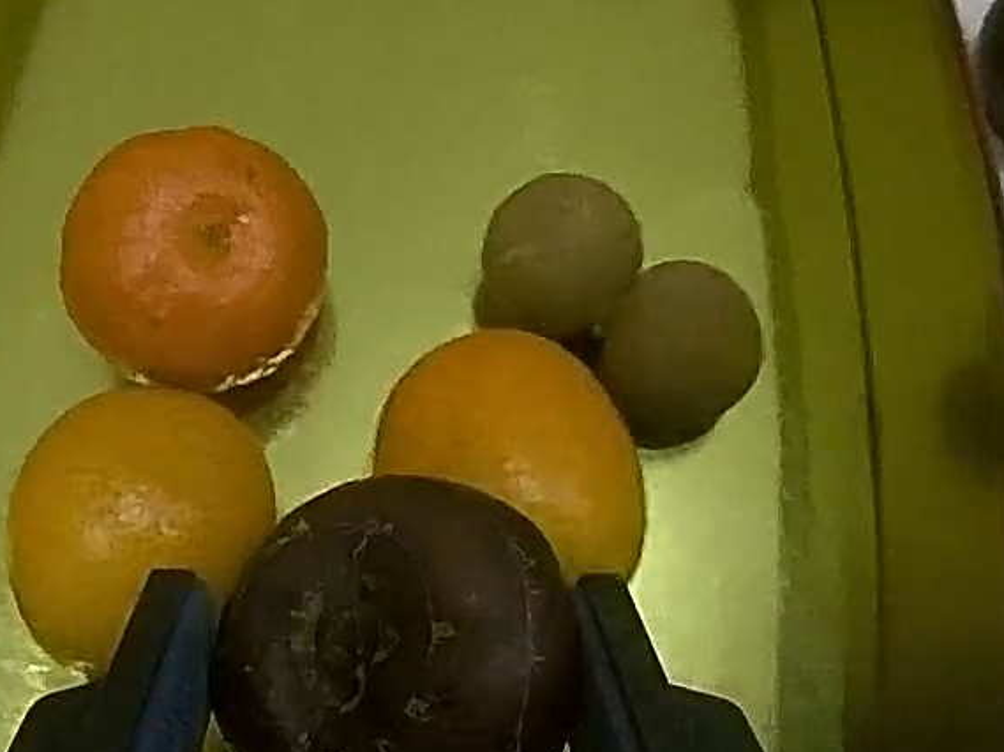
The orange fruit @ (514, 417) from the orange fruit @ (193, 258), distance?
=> I'd say 4.7 cm.
